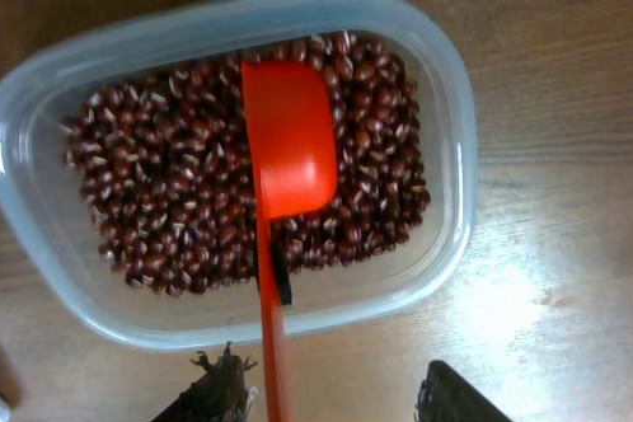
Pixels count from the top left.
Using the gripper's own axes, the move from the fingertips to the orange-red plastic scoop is 2 centimeters to the left, 5 centimeters up and 7 centimeters forward.
